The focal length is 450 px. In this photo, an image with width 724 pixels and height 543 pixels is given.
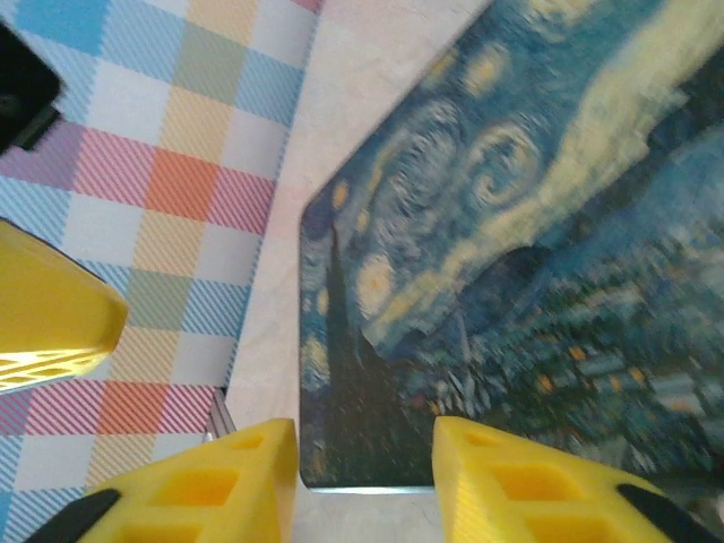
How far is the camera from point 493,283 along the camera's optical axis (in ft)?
0.49

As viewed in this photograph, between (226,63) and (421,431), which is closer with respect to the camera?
(421,431)

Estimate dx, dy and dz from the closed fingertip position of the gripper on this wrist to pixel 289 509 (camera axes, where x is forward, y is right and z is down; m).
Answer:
(-0.006, -0.015, 0.011)

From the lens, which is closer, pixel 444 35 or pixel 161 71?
pixel 444 35

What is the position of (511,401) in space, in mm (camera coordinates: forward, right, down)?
(134, 47, 39)

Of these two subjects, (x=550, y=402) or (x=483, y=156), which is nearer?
(x=550, y=402)

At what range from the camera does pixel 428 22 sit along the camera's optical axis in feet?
1.23

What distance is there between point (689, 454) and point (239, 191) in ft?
2.16

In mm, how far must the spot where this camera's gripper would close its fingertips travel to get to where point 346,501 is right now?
297

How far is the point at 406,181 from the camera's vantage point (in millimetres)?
204

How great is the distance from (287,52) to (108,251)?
390mm

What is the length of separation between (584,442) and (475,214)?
0.272ft

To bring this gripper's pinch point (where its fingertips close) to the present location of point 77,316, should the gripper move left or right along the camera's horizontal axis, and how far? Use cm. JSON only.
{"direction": "left", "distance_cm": 7.9}

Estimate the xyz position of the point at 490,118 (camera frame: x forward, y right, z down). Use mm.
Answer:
(164, 50, -57)

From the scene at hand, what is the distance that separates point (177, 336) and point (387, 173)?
57.1 cm

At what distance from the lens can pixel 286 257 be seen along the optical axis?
0.56 m

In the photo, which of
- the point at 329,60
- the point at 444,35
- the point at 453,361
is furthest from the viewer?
the point at 329,60

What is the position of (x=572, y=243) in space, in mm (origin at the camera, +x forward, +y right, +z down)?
(126, 62, -8)

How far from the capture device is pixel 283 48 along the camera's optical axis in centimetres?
65.9

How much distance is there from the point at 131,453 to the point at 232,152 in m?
0.49

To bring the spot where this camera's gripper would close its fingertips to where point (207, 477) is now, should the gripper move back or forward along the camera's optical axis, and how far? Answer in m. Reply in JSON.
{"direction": "back", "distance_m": 0.022}

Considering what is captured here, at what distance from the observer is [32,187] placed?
56.1 cm

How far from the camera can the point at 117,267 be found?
2.053 ft

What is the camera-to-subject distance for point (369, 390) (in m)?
0.20

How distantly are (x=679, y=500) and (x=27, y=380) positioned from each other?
183 millimetres

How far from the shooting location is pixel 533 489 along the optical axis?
0.07m

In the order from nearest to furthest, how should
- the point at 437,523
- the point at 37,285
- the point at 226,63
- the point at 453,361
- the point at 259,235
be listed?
the point at 37,285
the point at 453,361
the point at 437,523
the point at 226,63
the point at 259,235
